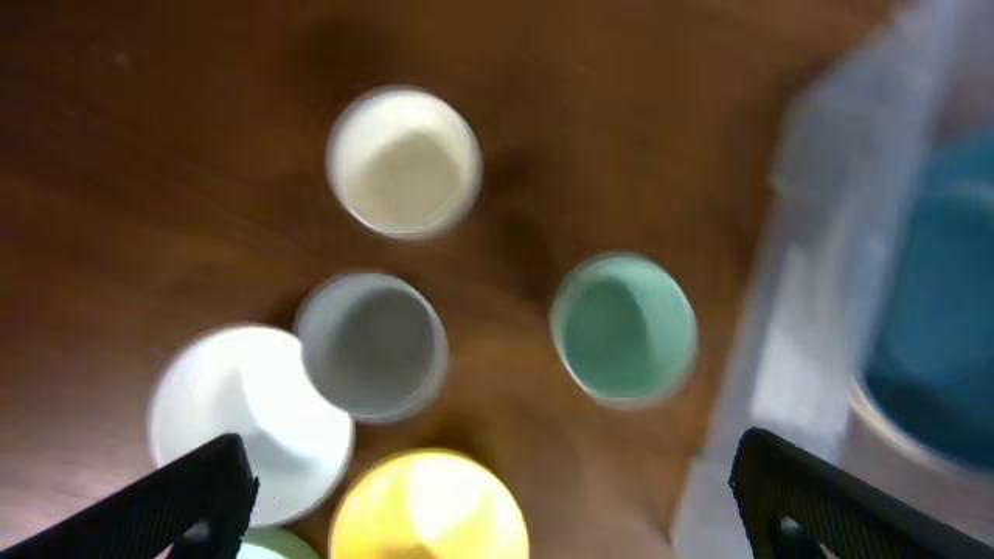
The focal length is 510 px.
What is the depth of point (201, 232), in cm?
34.8
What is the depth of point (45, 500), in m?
0.341
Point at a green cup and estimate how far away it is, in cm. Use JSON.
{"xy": [623, 320], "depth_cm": 35.0}
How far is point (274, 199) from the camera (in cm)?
35.1
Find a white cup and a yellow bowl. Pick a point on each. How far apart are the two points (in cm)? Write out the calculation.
White cup: at (233, 388), depth ≈ 34.3 cm
Yellow bowl: at (426, 510), depth ≈ 34.9 cm
Gap across the image ≈ 15.6 cm
Depth gap = 34.9 − 34.3 = 0.6 cm
Distance = √(gap across the image² + depth gap²) = √(15.6² + 0.6²) = 15.6 cm
